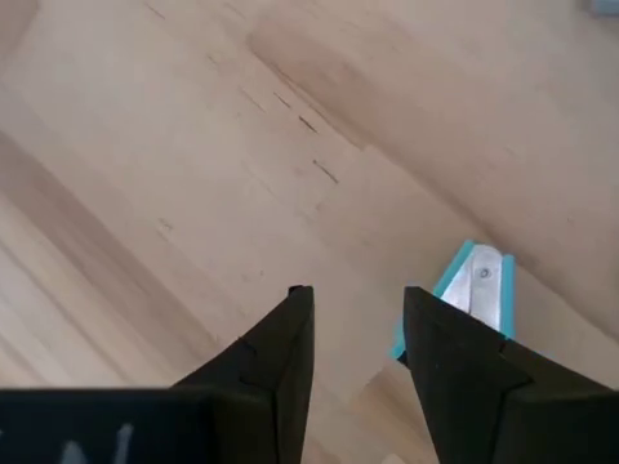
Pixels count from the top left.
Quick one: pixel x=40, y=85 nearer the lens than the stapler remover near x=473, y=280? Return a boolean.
False
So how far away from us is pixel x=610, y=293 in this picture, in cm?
Around 15.0 cm.
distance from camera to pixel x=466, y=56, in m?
Around 0.162 m.
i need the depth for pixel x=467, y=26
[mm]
Around 162 mm.
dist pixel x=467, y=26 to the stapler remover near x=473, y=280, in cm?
Around 9.9 cm.
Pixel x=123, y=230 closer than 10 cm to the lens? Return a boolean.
False
